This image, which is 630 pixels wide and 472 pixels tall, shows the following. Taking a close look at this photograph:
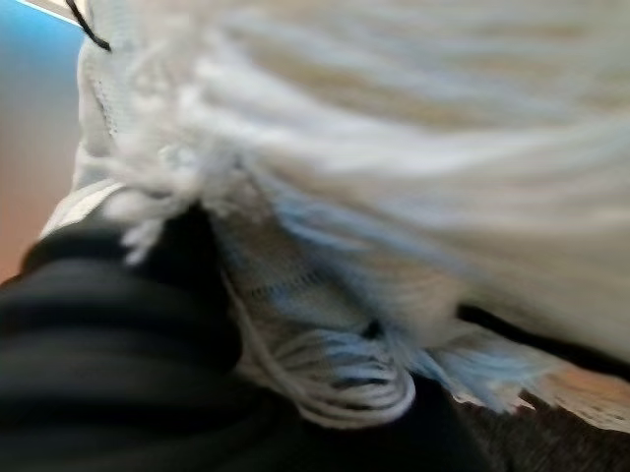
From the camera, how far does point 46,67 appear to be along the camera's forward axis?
42.7 centimetres

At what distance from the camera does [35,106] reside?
1.426 ft

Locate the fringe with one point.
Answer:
(346, 373)
